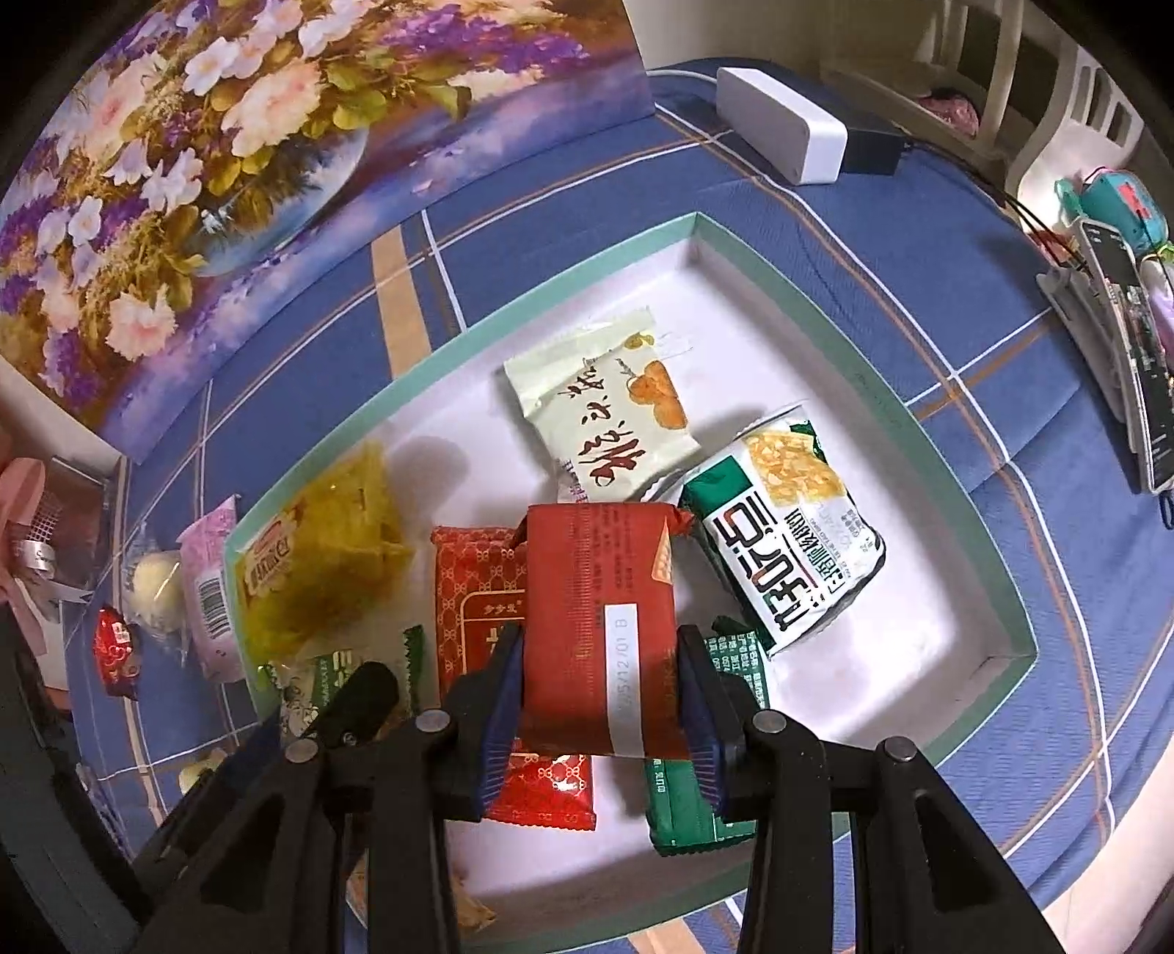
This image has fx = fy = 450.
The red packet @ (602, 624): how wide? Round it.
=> 4 cm.
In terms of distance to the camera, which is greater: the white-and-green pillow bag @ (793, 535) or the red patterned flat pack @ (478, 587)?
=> The red patterned flat pack.
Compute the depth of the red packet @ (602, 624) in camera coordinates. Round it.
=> 11 cm.
